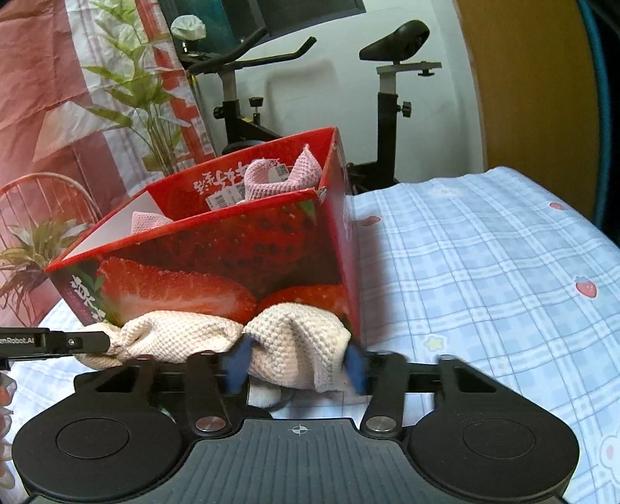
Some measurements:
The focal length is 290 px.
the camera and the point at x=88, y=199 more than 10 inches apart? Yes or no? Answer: Yes.
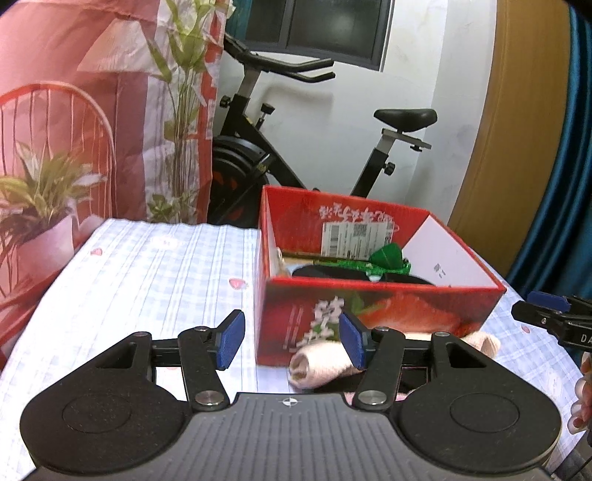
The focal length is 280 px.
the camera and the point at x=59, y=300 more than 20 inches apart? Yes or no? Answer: No.
